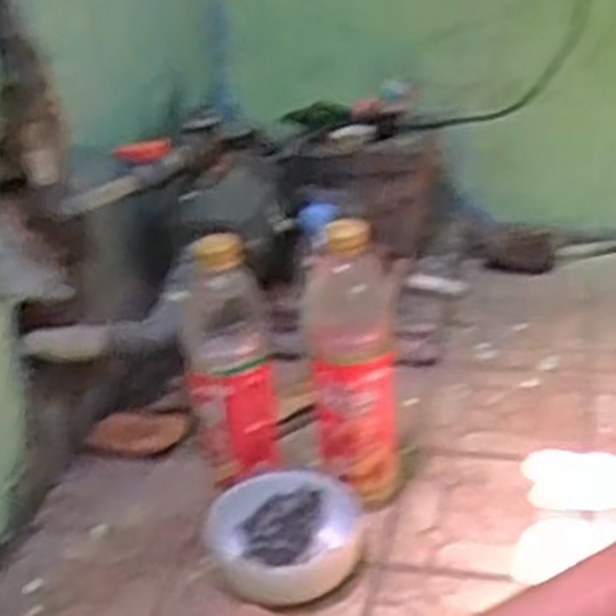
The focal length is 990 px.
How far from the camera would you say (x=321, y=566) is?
0.950 metres

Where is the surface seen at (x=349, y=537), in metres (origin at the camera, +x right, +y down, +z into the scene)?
(0.042, 0.237, 1.016)

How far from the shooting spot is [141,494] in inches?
45.00

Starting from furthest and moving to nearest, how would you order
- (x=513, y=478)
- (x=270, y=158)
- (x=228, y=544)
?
(x=270, y=158) > (x=513, y=478) > (x=228, y=544)

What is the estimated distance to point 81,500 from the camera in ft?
3.706

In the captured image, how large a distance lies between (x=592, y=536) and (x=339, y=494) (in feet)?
0.847

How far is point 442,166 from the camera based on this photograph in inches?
58.83

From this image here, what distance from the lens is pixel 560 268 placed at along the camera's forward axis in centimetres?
155.5

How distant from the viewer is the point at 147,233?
1.247m

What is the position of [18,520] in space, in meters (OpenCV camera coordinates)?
(-0.321, 0.235, 1.075)

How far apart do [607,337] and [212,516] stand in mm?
628

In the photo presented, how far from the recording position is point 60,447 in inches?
45.27

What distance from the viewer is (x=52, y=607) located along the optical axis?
973 millimetres

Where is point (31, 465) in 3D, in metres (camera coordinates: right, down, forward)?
(-0.311, 0.177, 1.096)

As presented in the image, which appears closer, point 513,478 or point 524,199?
point 513,478

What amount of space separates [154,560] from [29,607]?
0.133 metres

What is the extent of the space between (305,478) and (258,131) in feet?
2.109

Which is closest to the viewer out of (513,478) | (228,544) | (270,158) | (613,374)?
(228,544)

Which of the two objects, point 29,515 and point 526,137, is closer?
point 29,515

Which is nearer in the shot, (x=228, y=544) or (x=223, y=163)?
(x=228, y=544)

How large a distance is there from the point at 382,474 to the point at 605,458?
0.849 ft

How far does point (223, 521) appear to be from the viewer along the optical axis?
1014 mm

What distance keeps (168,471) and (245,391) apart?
23.2 cm
